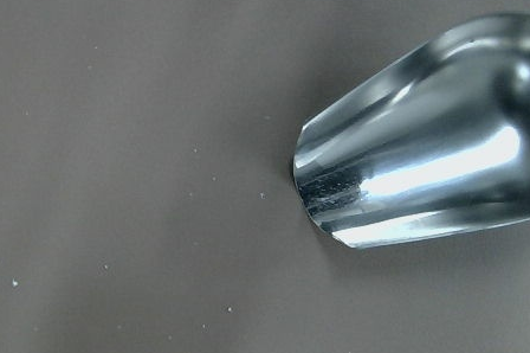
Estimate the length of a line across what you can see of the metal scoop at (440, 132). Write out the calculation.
Real size ≈ 9.6 cm
Edges: (426, 43), (457, 233)
Apparent size = √((457 - 426)² + (233 - 43)²) = 193 px
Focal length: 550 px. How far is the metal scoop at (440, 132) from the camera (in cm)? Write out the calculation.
Distance = focal length × real size / apparent size = 550 × 9.6 / 193 = 27.4 cm
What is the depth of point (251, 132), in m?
0.301
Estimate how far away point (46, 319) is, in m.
0.298
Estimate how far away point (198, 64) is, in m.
0.308
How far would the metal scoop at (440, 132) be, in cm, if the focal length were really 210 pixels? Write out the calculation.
Distance = focal length × real size / apparent size = 210 × 9.6 / 193 = 10.4 cm
